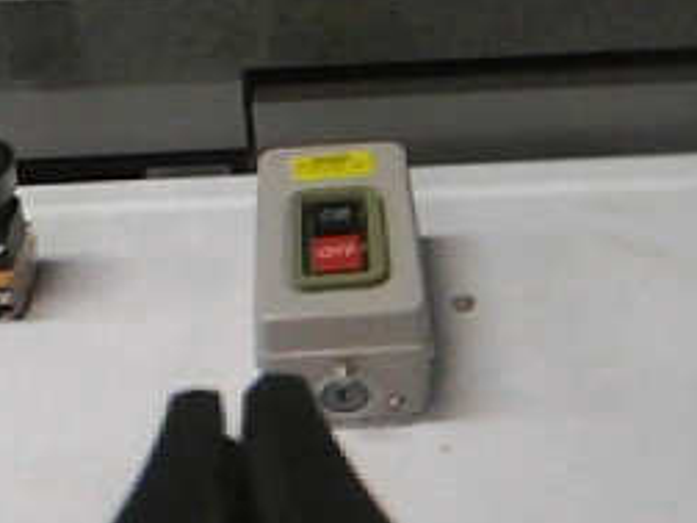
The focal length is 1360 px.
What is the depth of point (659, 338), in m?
0.490
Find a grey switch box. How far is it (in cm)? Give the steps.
Location: (341, 319)
Edge pixels: (255, 282), (424, 282)
Apparent span = 424 - 255 = 169 px
Physical span ≈ 5.6 cm
Depth = focal length * physical span / apparent span = 1360 * 5.6 / 169 = 45.1 cm
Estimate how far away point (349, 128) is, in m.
0.591
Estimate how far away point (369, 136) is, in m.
0.596
